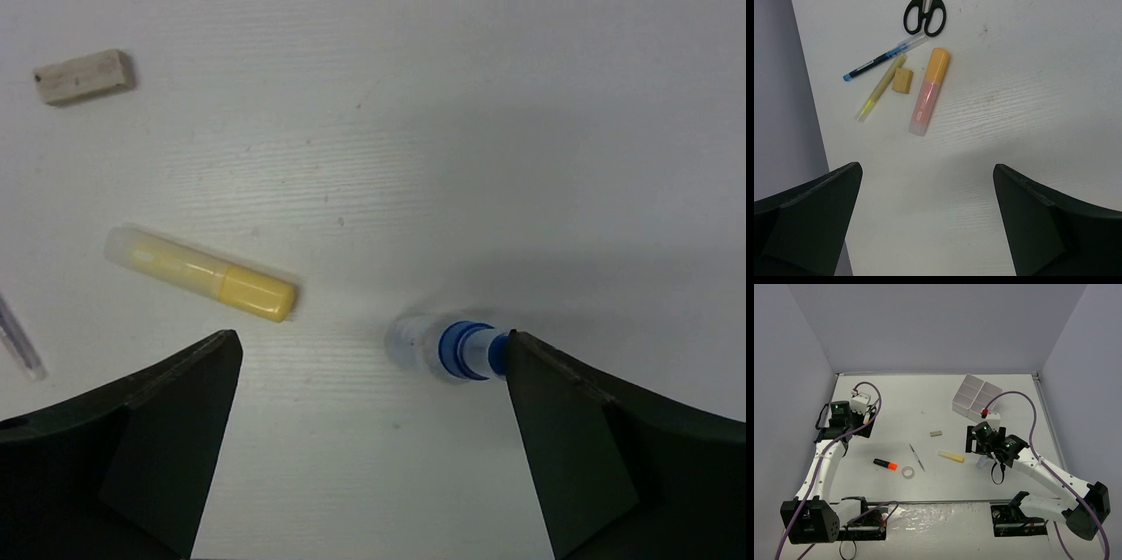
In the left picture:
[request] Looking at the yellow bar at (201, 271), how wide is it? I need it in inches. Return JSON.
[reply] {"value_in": 1.0}
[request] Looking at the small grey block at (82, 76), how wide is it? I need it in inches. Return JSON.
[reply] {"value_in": 0.9}
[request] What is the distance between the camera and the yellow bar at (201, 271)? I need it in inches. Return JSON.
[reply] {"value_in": 10.6}
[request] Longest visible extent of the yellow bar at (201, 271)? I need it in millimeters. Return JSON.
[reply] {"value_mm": 125}
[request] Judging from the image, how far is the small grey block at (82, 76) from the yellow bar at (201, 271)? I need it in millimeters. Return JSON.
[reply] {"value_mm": 134}
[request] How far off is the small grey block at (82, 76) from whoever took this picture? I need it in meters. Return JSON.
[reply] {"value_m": 0.266}
